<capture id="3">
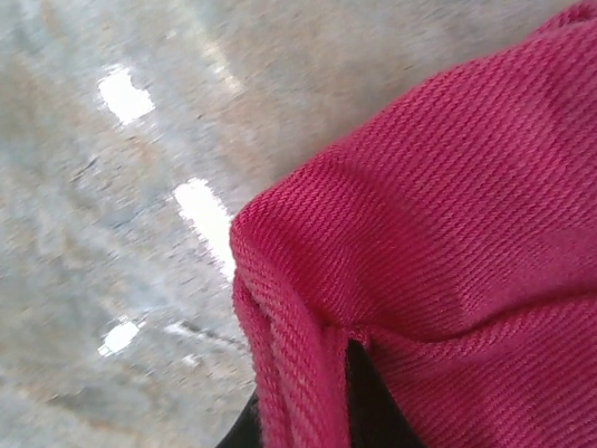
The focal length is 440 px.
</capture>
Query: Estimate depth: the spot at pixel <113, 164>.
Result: 95 mm
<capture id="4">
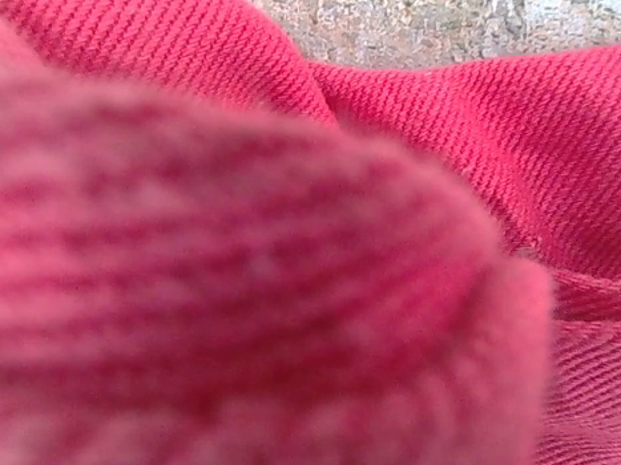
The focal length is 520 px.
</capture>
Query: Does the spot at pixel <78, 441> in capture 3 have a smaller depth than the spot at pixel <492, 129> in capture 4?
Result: No
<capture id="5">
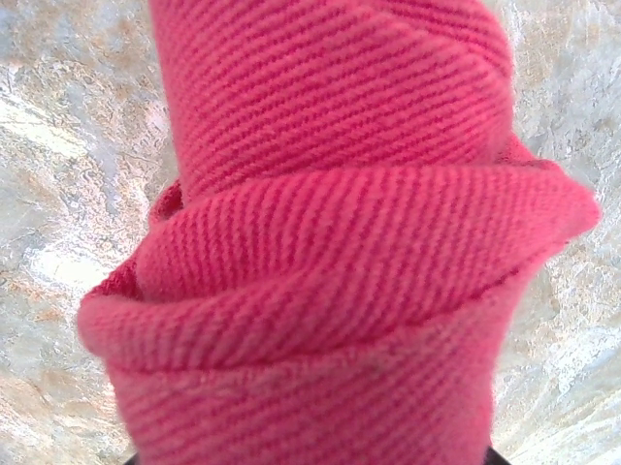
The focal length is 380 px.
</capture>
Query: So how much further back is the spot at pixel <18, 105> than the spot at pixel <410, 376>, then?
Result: 41 mm
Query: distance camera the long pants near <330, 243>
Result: 55 mm
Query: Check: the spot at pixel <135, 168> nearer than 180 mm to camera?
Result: Yes
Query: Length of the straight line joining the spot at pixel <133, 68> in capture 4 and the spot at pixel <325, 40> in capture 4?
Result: 30 mm
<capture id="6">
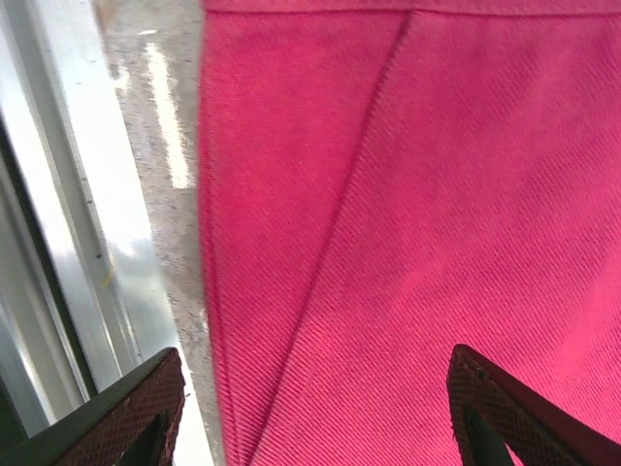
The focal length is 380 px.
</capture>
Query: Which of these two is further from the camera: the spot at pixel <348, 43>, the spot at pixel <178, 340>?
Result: The spot at pixel <178, 340>
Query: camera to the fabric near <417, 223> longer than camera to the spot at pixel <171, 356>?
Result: Yes
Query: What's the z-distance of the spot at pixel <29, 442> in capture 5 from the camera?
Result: 149 mm
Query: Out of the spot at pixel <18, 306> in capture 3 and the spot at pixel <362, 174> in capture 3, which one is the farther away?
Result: The spot at pixel <18, 306> in capture 3
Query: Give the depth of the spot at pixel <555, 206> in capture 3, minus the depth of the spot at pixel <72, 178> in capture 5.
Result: -37 mm
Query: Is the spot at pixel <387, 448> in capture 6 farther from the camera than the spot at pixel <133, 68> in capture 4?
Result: Yes
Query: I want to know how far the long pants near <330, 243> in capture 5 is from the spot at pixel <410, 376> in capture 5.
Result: 22 mm
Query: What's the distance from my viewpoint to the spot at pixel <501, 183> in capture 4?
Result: 77 mm
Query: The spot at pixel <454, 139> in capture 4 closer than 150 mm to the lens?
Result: Yes
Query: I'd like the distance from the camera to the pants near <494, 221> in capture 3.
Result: 72 mm
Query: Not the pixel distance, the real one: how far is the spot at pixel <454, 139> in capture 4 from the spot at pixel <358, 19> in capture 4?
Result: 24 mm
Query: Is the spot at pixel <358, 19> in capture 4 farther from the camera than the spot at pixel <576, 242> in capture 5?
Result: No
